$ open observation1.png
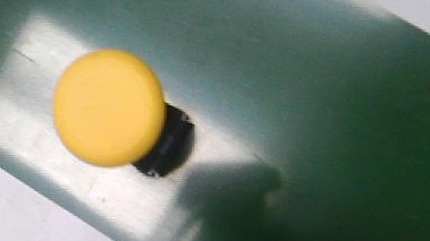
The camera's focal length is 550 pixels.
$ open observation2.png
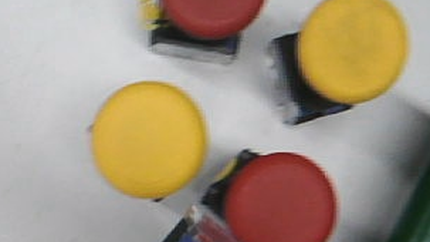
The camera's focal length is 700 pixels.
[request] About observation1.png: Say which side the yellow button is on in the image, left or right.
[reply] left
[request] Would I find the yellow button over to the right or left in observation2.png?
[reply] left
